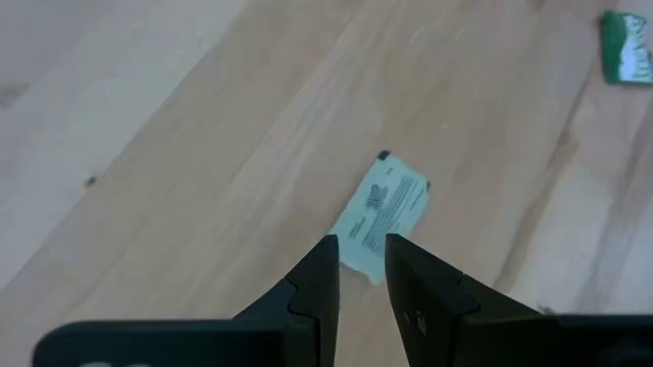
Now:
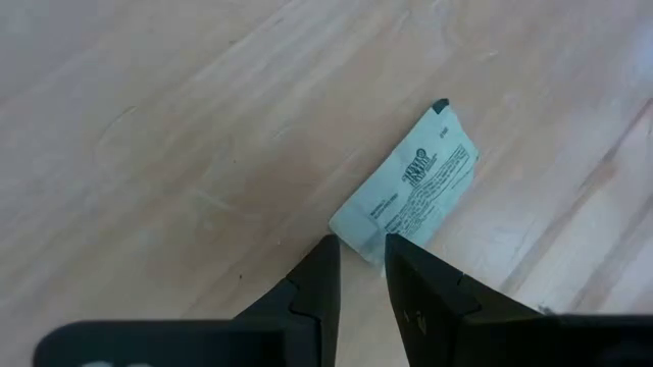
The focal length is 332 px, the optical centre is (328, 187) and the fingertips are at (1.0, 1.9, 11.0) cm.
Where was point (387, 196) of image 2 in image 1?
[358, 220]
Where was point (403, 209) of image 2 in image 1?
[373, 228]
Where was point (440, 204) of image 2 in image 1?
[404, 220]
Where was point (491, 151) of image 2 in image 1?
[440, 176]
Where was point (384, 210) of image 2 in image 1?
[358, 230]
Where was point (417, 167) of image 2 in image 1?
[375, 197]
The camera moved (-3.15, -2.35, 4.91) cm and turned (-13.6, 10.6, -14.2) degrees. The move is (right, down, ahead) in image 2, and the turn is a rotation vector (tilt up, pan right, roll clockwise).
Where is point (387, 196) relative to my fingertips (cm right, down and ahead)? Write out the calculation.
Same point in image 1: (358, 220)
Lens distortion: small
Corrected for the turn = (358, 220) rotated by (13.6, -10.6, 14.2) degrees = (298, 140)
Parallax in x = 298 − 387 = -89 px
Pixels from centre = 298 − 328 = -30 px
Depth = (focal length × move right − pixels from centre × move ahead) ÷ parallax = (332 × (-3.15) − (-30) × 4.91) ÷ (-89) = (-1045.8 − (-147.3)) ÷ (-89) = -898.5 ÷ (-89) = 10.1 cm
Right of the camera = (x − centre x) × depth ÷ focal length = (387 − 328) × 10.1 ÷ 332 = 1.8 cm
Down from the camera = (y − centre y) × depth ÷ focal length = (196 − 187) × 10.1 ÷ 332 = 0.3 cm
From the fingertips = (right, down, depth) − fingertips = (1.8, 0.3, 10.1) − (1.0, 1.9, 11.0) = (0.8, -1.6, -0.9) cm
Between the fingers? no
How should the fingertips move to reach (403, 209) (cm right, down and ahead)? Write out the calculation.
Same point in image 1: (373, 228)
Lens distortion: small
Corrected for the turn = (373, 228) rotated by (13.6, -10.6, 14.2) degrees = (310, 152)
Parallax in x = 310 − 403 = -93 px
Pixels from centre = 310 − 328 = -18 px
Depth = (focal length × move right − pixels from centre × move ahead) ÷ parallax = (332 × (-3.15) − (-18) × 4.91) ÷ (-93) = (-1045.8 − (-88.38)) ÷ (-93) = -957.42 ÷ (-93) = 10.3 cm
Right of the camera = (x − centre x) × depth ÷ focal length = (403 − 328) × 10.3 ÷ 332 = 2.3 cm
Down from the camera = (y − centre y) × depth ÷ focal length = (209 − 187) × 10.3 ÷ 332 = 0.7 cm
From the fingertips = (right, down, depth) − fingertips = (2.3, 0.7, 10.3) − (1.0, 1.9, 11.0) = (1.3, -1.2, -0.7) cm
Between the fingers? maybe
